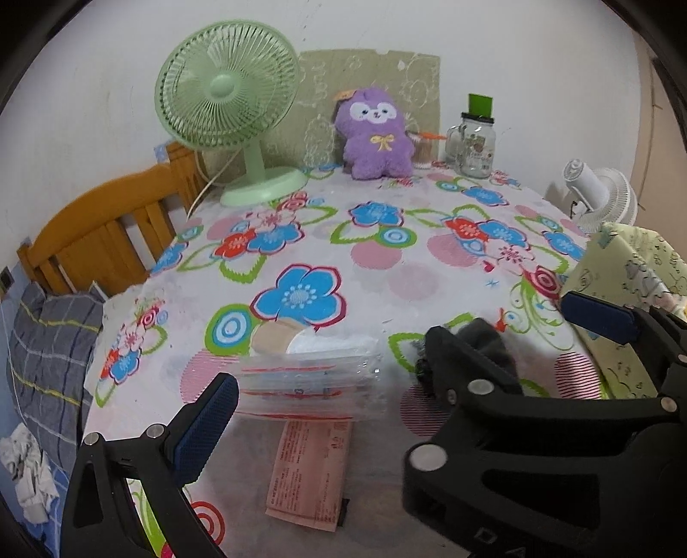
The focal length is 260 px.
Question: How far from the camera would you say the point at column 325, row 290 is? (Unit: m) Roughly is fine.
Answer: 0.24 m

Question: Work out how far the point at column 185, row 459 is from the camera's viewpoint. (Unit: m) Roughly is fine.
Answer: 0.06 m

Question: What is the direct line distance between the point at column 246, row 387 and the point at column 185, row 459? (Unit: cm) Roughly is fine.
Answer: 9 cm

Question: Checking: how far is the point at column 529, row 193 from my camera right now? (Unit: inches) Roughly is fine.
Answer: 17 in

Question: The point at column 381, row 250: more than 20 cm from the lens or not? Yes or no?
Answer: yes

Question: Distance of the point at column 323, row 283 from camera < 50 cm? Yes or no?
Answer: yes

